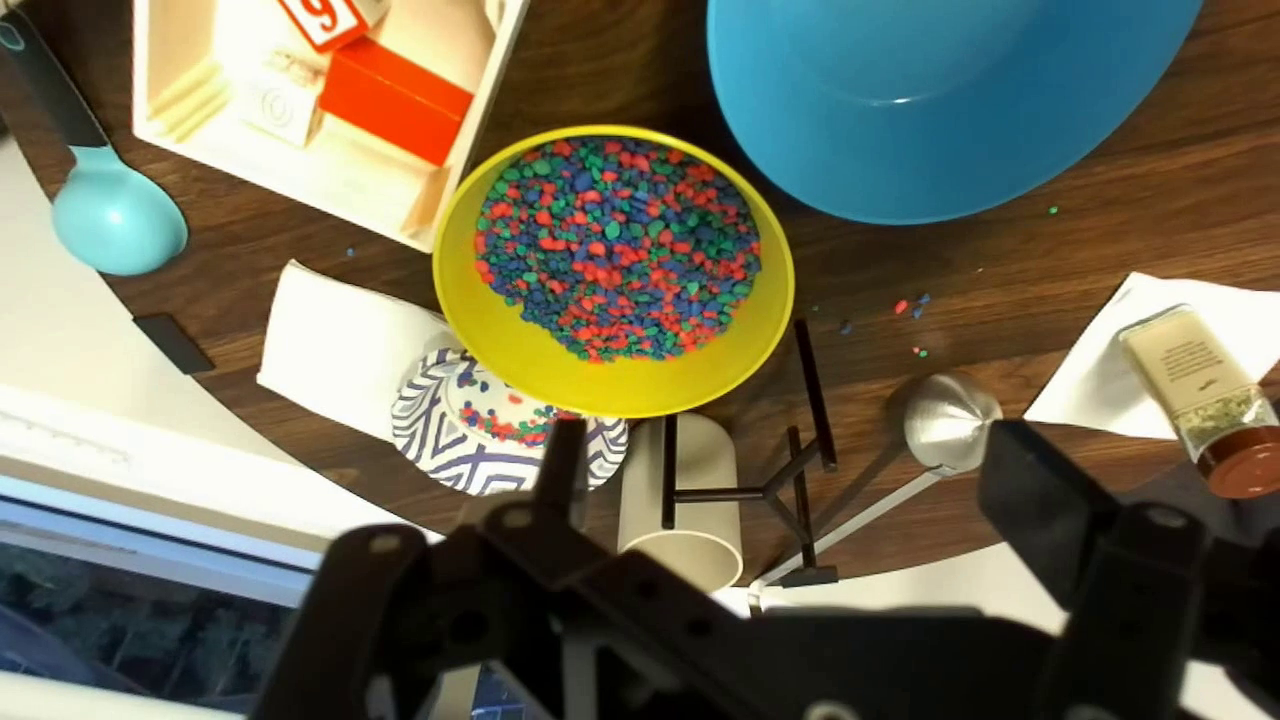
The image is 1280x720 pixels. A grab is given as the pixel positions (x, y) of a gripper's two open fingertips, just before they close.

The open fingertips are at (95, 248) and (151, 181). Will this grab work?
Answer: Yes

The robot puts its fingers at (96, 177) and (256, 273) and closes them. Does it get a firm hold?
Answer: No

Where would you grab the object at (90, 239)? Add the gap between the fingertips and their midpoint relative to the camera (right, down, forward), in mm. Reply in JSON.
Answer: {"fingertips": [[47, 167], [193, 264]], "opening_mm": 80, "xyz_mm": [-290, -80, 409]}

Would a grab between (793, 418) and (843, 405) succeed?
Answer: Yes

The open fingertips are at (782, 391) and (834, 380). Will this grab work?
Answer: No

